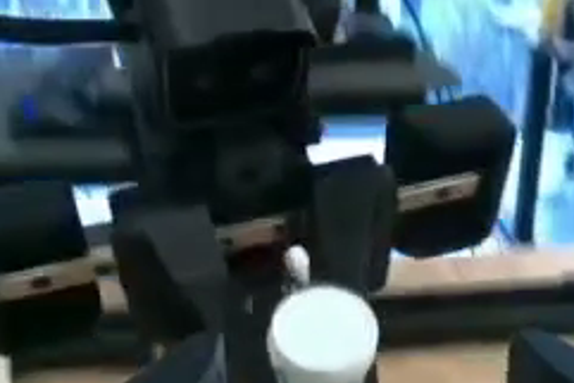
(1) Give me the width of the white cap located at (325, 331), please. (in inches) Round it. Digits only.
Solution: 1
